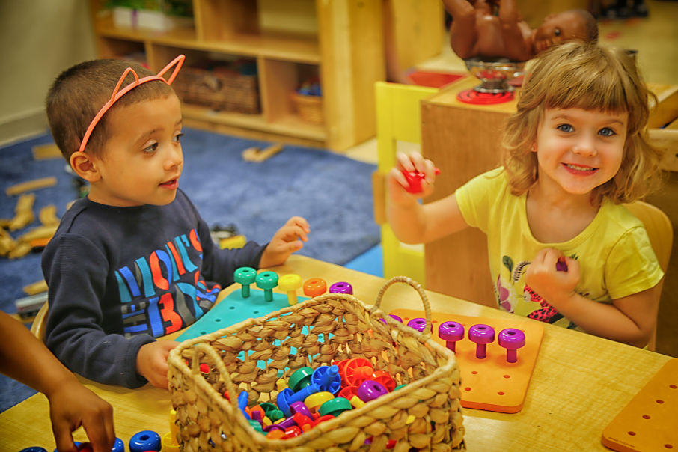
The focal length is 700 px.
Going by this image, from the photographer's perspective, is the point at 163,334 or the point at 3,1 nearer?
the point at 163,334

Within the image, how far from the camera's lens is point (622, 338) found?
1.04 meters

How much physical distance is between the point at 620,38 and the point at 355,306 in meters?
3.76

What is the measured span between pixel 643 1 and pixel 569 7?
2.29ft

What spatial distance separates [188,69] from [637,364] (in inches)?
119

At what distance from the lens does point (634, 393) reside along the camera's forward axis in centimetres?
82

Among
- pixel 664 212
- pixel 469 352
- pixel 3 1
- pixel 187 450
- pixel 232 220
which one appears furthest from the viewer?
pixel 3 1

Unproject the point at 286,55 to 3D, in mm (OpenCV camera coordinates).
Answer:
(-228, -736, 3025)

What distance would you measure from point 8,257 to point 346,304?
196 centimetres

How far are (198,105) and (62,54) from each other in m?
0.77

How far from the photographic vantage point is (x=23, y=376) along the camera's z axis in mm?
791

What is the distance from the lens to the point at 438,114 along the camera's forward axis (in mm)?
1500

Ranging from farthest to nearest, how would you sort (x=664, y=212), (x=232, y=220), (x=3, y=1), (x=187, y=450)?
1. (x=3, y=1)
2. (x=232, y=220)
3. (x=664, y=212)
4. (x=187, y=450)

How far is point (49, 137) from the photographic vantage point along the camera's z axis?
11.6ft

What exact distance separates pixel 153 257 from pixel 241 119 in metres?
2.41

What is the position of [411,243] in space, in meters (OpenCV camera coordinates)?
(0.13, 0.03, 1.29)

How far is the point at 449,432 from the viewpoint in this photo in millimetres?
677

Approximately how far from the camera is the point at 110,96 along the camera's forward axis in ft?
3.23

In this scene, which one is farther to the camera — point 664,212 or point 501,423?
point 664,212

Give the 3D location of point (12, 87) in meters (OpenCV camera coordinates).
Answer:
(-1.61, -0.69, 3.46)

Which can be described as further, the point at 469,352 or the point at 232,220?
the point at 232,220

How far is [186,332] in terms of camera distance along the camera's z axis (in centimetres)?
99

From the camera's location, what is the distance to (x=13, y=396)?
1.72 meters
